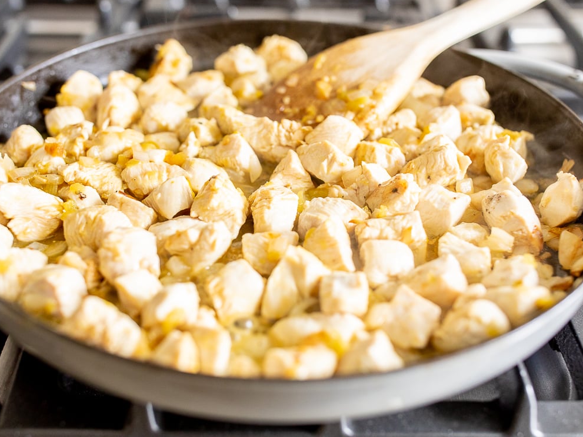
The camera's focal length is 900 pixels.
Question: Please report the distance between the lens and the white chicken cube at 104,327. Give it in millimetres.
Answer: 324 mm

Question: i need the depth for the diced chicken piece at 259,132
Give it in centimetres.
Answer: 42.6 cm

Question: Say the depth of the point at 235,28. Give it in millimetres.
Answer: 504 mm

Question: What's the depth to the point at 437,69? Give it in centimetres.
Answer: 49.0 cm

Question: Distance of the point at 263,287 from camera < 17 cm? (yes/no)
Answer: No

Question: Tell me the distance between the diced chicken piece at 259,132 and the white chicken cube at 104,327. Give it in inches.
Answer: 5.5 in

